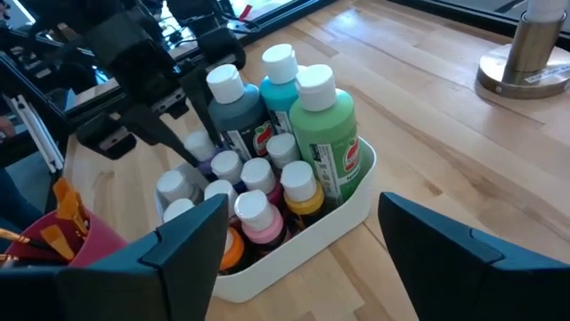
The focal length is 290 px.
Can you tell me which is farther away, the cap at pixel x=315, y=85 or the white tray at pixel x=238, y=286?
the white tray
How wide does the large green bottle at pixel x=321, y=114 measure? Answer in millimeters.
roughly 46 mm
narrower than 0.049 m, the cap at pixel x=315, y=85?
yes
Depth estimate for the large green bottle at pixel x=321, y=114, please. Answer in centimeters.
roughly 20.9 cm
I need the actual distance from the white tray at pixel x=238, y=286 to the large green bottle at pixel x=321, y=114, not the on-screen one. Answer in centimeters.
roughly 16.3 cm
